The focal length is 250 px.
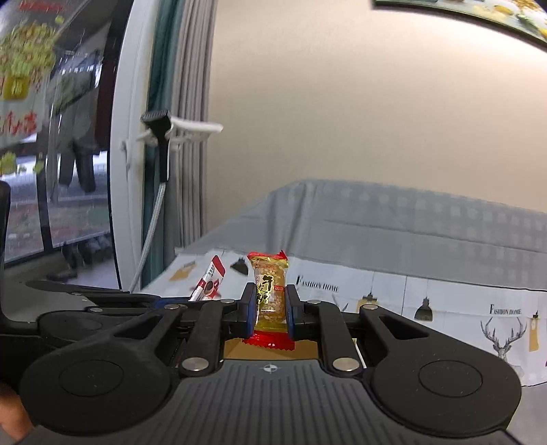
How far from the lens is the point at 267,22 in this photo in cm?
87.1

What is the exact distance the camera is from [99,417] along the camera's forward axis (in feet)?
0.10

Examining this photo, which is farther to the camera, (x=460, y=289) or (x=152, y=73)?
(x=152, y=73)

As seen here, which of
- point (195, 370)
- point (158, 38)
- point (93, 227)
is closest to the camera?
point (195, 370)

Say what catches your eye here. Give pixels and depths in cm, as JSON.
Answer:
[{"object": "gold peanut candy bar", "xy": [269, 294], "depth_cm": 13.7}, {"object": "white printed throw", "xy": [444, 308], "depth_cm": 57.6}]

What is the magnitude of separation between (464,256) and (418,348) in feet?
2.48

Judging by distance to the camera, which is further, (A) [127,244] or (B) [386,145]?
(A) [127,244]

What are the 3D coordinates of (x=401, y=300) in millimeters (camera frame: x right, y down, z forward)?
(357, 189, 625)

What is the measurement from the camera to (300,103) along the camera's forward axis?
913mm

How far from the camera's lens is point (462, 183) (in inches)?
27.72

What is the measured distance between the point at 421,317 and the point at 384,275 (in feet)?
0.55

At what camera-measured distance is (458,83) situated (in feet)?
2.06

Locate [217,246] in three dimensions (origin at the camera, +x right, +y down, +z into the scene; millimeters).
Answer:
(-181, 50, 828)

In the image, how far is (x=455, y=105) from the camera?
0.66 m

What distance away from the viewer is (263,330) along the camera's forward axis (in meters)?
0.12

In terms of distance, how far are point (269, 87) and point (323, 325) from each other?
3.541 ft

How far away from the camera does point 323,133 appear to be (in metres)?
0.90

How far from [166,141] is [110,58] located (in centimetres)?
132.1
